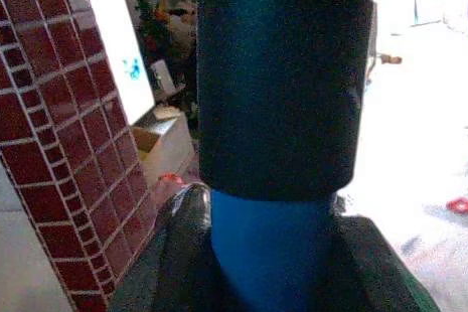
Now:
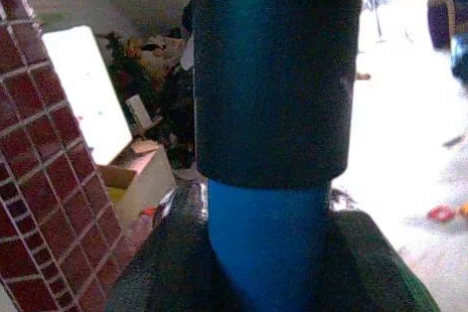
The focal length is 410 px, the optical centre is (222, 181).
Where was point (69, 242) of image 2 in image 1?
[100, 192]
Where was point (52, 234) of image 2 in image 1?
[85, 183]
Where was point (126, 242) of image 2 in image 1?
[149, 202]
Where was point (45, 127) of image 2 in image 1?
[84, 77]
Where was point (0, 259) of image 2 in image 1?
[34, 202]
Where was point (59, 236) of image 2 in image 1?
[91, 186]
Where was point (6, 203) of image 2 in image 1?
[44, 149]
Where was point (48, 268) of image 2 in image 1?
[79, 215]
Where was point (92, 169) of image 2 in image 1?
[123, 124]
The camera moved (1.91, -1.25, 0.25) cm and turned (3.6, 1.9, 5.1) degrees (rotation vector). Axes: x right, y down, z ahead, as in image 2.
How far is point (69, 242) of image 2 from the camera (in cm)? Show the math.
In image 1: (100, 192)
Lens distortion: small
Corrected for the turn = (100, 192) rotated by (-3.6, -1.9, -5.1) degrees = (87, 230)
Parallax in x = 87 - 69 = 18 px
Pixels from centre = 87 - 222 = -135 px
Depth = (focal length × move right - pixels from centre × move ahead) / parallax = (410 × 1.91 - (-135) × 0.25) / 18 = (783.1 - (-33.75)) / 18 = 816.85 / 18 = 45.4 cm
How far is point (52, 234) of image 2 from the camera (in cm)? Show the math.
In image 1: (85, 183)
Lens distortion: small
Corrected for the turn = (85, 183) rotated by (-3.6, -1.9, -5.1) degrees = (71, 222)
Parallax in x = 71 - 52 = 19 px
Pixels from centre = 71 - 222 = -151 px
Depth = (focal length × move right - pixels from centre × move ahead) / parallax = (410 × 1.91 - (-151) × 0.25) / 19 = (783.1 - (-37.75)) / 19 = 820.85 / 19 = 43.2 cm
